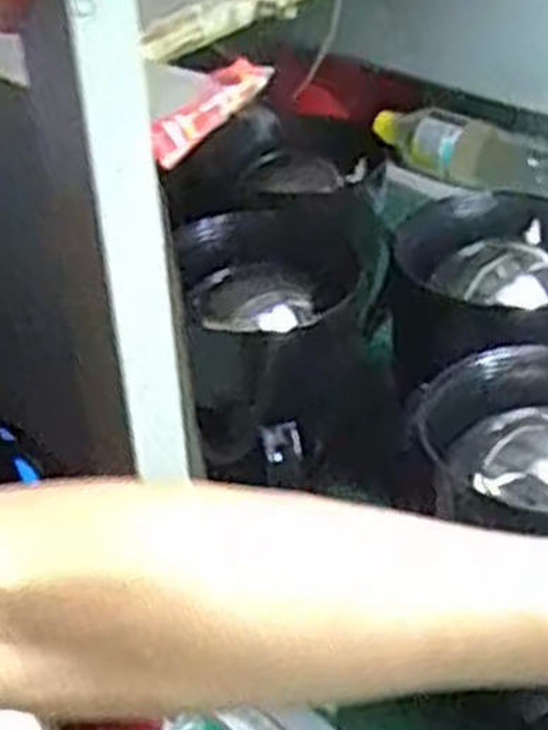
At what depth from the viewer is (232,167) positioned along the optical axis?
79.9cm

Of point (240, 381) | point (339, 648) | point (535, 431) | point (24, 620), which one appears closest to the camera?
point (24, 620)

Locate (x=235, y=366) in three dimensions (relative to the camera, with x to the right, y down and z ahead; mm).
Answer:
(-23, 1, 641)

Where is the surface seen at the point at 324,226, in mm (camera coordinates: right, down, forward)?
(32, -90, 727)

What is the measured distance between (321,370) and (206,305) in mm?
78

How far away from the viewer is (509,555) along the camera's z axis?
1.195ft

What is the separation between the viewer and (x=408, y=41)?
1.122 meters

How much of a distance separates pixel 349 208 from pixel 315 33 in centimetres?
43.4

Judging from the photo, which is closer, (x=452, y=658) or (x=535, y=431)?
(x=452, y=658)

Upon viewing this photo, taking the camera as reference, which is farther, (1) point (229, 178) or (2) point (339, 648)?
(1) point (229, 178)

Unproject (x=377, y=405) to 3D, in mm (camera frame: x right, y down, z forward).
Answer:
(64, 26, 677)

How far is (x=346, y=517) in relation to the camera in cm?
34.9

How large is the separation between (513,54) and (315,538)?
0.882m

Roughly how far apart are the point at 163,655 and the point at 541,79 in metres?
0.908

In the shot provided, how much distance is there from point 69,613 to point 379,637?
9.5 centimetres

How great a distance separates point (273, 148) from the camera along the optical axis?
0.811 meters

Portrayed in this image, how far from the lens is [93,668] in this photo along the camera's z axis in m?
0.308

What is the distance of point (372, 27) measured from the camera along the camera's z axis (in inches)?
43.44

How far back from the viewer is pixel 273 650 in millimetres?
320

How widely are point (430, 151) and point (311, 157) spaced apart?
1.210 feet

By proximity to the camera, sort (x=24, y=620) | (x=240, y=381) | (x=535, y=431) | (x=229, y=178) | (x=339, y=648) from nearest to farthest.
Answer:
(x=24, y=620) → (x=339, y=648) → (x=535, y=431) → (x=240, y=381) → (x=229, y=178)

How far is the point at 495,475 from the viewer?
0.535 metres
